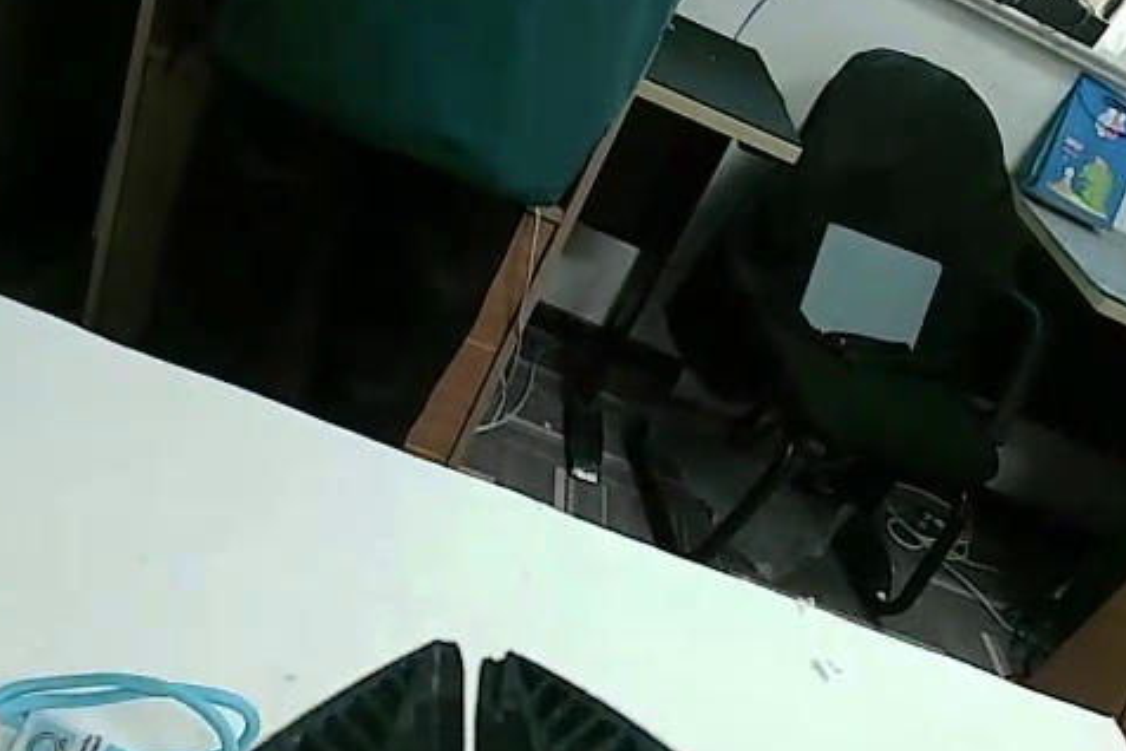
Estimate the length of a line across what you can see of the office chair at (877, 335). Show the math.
True size ≈ 75.1 cm
Opposite edges: (697, 266), (1025, 393)
Size in the image = sqrt((1025 - 697)^2 + (393 - 266)^2) = 352 px
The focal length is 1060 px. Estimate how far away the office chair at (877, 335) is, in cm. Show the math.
Distance from the camera = focal length * true size / size in the image = 1060 * 75.1 / 352 = 226.2 cm
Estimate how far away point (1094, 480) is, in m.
2.954
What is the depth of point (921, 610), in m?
2.507
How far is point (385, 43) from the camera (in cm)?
102.3
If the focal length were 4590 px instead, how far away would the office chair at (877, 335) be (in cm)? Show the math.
Distance from the camera = focal length * true size / size in the image = 4590 * 75.1 / 352 = 979.3 cm
